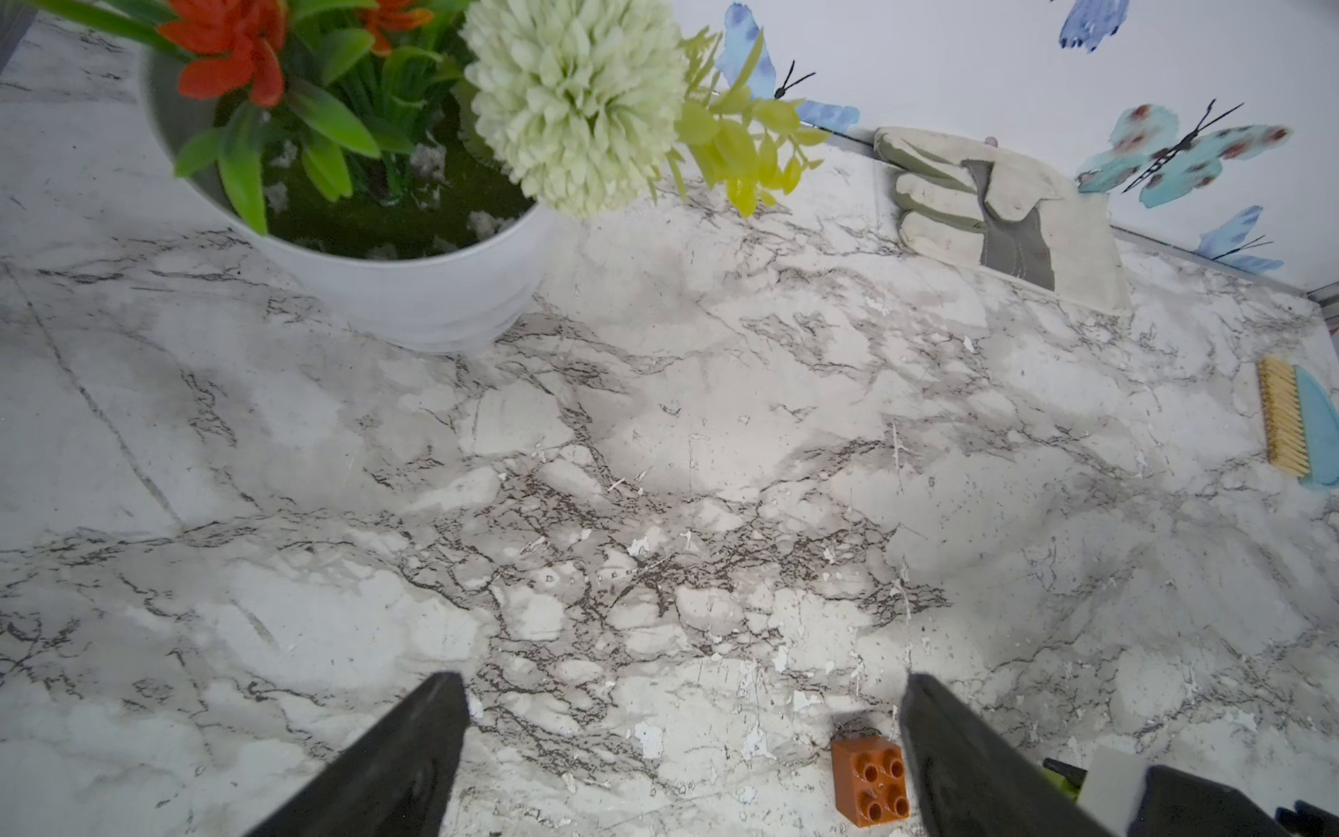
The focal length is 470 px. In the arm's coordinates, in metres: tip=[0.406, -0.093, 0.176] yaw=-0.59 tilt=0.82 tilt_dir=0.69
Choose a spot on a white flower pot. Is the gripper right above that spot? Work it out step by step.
White flower pot: pixel (405, 290)
Going straight down, the gripper lands at: (585, 629)
Offset right in the image: about -0.078 m
Offset up in the image: about 0.110 m
Image right, in the arm's axes = (cos(yaw), sin(yaw)) = (cos(-0.59), sin(-0.59)) = (0.831, -0.556)
Image up, in the arm's axes = (-sin(yaw), cos(yaw)) = (0.556, 0.831)
Move = offset right * image right + offset up * image up = -0.078 * (0.831, -0.556) + 0.110 * (0.556, 0.831) = (-0.004, 0.135) m
Goal = tip + move = (0.406, -0.093) + (-0.004, 0.135) = (0.402, 0.042) m
Length of the move = sqrt((-0.004)^2 + 0.135^2) = 0.135 m
Lined up (within 0.02 m)? 0.135 >= 0.02, so no
